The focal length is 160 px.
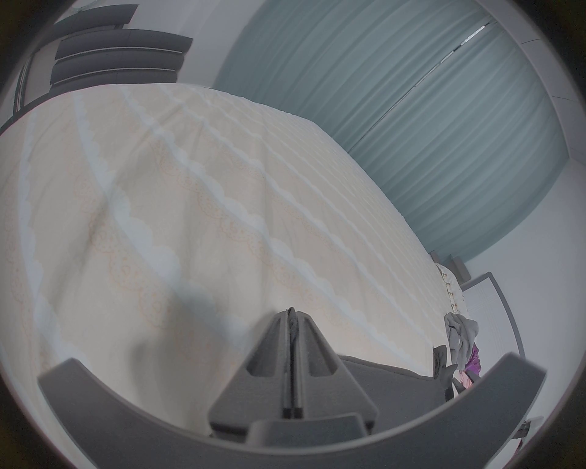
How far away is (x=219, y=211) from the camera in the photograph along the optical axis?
12.0cm

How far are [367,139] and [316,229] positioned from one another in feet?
4.246

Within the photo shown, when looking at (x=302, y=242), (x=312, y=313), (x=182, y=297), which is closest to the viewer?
(x=182, y=297)

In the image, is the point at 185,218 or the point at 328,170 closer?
the point at 185,218

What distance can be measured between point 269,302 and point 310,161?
12.33 inches

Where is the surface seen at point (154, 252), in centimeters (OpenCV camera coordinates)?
(-8.1, 1.1, 7.5)

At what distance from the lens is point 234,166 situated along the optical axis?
0.163 meters

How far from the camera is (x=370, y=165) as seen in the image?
1.169 meters

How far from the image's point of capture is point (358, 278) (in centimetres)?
18.7

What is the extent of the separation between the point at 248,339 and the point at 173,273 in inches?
2.31

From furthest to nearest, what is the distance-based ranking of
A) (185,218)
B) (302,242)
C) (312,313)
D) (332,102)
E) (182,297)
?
1. (332,102)
2. (302,242)
3. (312,313)
4. (185,218)
5. (182,297)

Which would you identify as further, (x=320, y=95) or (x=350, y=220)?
(x=320, y=95)

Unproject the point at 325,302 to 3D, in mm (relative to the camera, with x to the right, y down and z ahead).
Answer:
(29, 60, 134)

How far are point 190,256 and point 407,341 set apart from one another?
1.003 ft

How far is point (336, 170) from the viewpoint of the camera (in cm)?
43.0

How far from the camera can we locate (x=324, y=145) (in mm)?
583

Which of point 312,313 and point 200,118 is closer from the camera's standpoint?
point 312,313

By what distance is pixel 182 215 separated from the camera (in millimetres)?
99

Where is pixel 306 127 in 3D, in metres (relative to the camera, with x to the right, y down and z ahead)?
(0.062, -0.473, 0.618)

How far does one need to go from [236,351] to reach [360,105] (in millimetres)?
1493

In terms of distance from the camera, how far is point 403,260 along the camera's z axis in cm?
37.8

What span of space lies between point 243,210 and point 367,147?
53.31 inches

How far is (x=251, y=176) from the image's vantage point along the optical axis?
169mm
